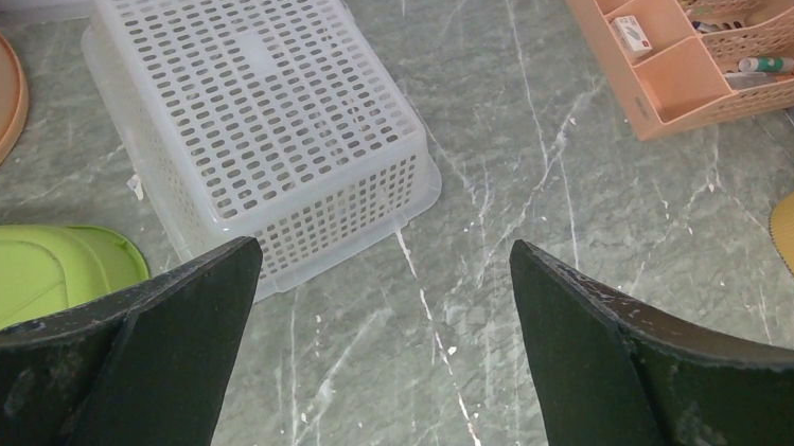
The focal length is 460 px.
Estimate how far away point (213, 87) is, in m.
0.373
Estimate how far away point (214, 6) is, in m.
0.401
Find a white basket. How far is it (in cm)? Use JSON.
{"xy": [262, 96], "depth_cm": 37.9}
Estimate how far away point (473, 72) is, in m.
0.559
